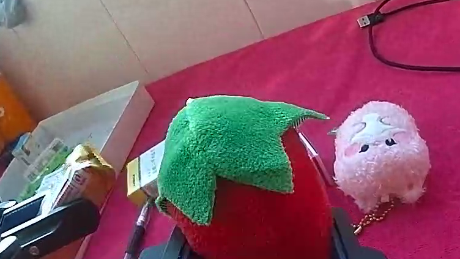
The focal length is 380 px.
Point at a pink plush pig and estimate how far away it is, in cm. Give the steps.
Location: (380, 148)
Opposite edges: (334, 164), (426, 144)
Span in the image = √((426 − 334)² + (164 − 144)²) = 94 px
True span ≈ 6.0 cm
Depth = focal length × true span ÷ span in the image = 380 × 6.0 ÷ 94 = 24.3 cm
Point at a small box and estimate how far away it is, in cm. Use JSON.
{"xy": [142, 170], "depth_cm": 36.3}
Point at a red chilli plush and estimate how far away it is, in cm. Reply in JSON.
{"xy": [240, 184], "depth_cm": 8.7}
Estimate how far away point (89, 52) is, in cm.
56.9
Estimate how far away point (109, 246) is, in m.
0.33
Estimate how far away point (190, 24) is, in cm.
52.3
